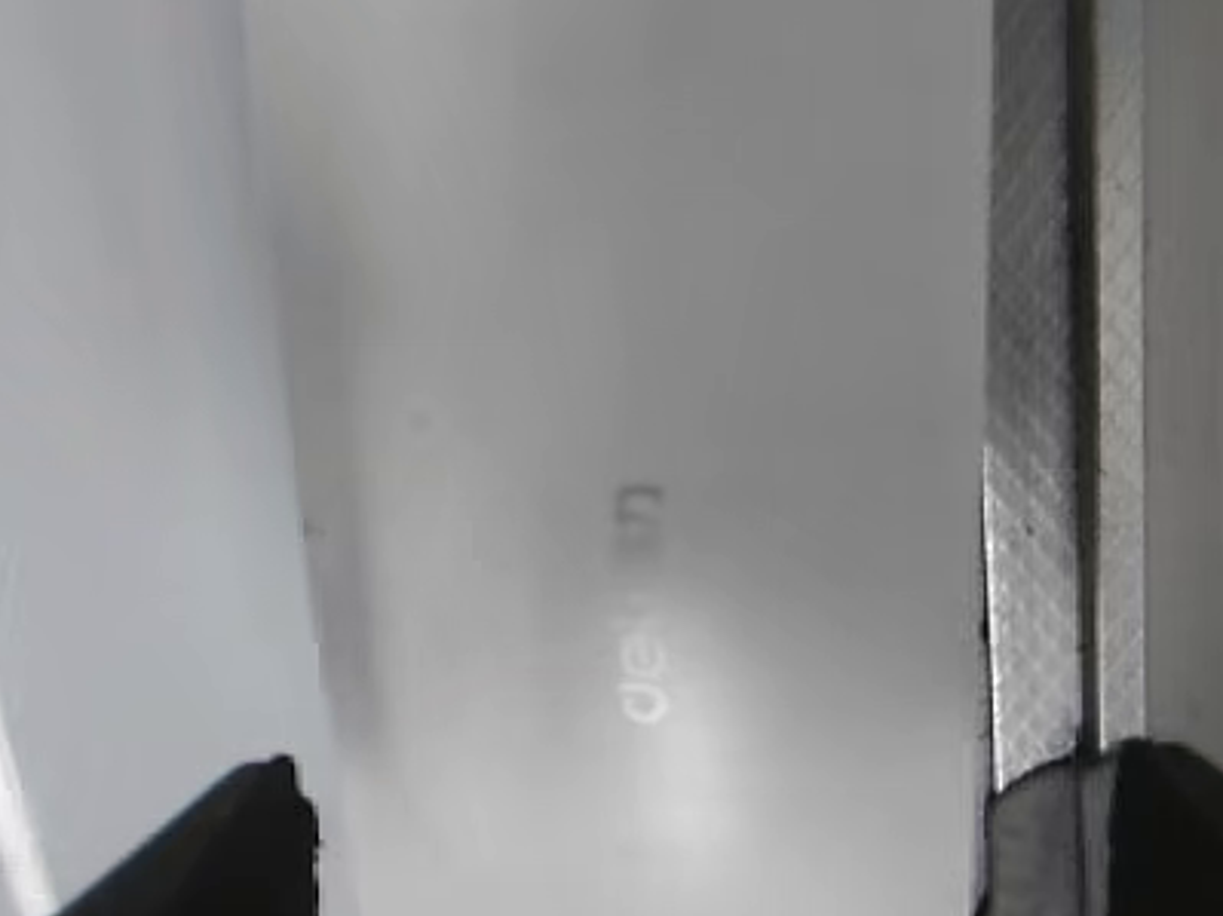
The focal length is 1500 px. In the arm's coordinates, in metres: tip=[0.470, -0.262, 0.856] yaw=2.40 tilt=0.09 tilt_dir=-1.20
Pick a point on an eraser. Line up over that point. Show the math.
Eraser: pixel (620, 473)
Where the gripper would land: (717, 717)
Error right in the image ≈ -0.008 m
Error up in the image ≈ 0.024 m
Image right, in the arm's axes = (cos(yaw), sin(yaw)) = (cos(2.40), sin(2.40)) = (-0.737, 0.675)
Image up, in the arm's axes = (-sin(yaw), cos(yaw)) = (-0.675, -0.737)
Move = error right * image right + error up * image up = -0.008 * (-0.737, 0.675) + 0.024 * (-0.675, -0.737) = (-0.010, -0.023) m
Target = tip + move = (0.470, -0.262) + (-0.010, -0.023) = (0.460, -0.285) m
Distance to move = sqrt((-0.010)^2 + (-0.023)^2) = 0.025 m
Lined up before moving (within 0.02 m)? 0.025 >= 0.02, so no
